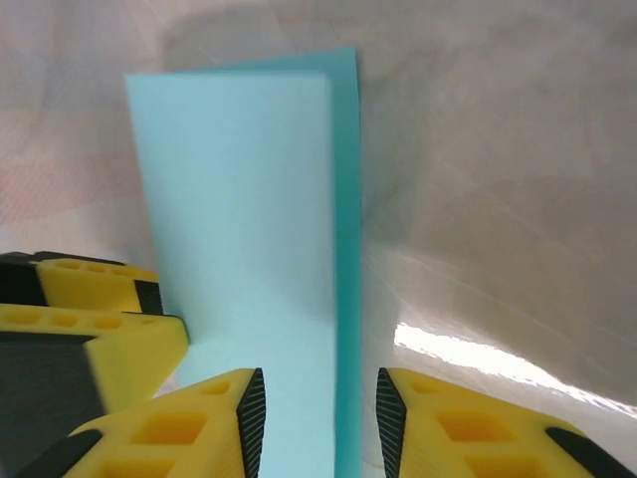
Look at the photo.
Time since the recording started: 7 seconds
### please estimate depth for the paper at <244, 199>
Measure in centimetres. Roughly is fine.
Roughly 13 cm

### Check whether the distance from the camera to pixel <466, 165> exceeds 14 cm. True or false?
False

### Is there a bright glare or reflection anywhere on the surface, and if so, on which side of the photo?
Yes, at the lower right

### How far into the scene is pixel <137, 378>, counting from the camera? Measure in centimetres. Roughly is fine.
Roughly 13 cm

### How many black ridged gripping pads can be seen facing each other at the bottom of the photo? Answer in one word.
Two

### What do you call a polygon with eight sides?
An octagon

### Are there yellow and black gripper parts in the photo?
Yes, yellow and black gripper parts are in view.

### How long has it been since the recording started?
7 seconds

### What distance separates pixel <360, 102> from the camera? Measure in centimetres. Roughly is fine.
Roughly 10 cm

